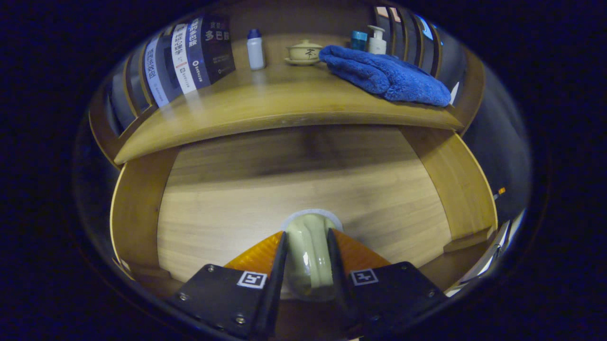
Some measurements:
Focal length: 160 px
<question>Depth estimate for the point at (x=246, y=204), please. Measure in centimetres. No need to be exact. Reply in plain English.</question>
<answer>I'd estimate 19 centimetres.</answer>
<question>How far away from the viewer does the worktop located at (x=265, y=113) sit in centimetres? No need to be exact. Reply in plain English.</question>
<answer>The worktop located at (x=265, y=113) sits about 11 centimetres away.</answer>
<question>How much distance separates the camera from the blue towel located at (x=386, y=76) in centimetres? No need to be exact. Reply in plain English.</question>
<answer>Maybe 11 centimetres.</answer>
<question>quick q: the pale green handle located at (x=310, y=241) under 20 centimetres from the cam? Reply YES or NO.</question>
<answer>YES</answer>
